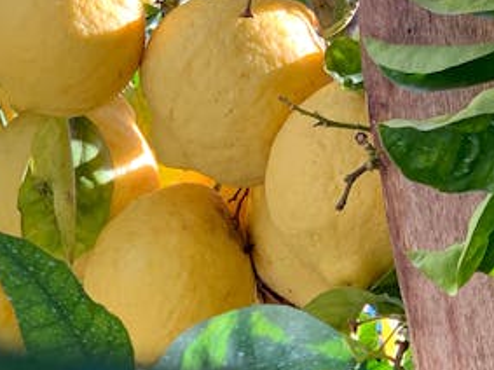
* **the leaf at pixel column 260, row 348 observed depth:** 0.96 m
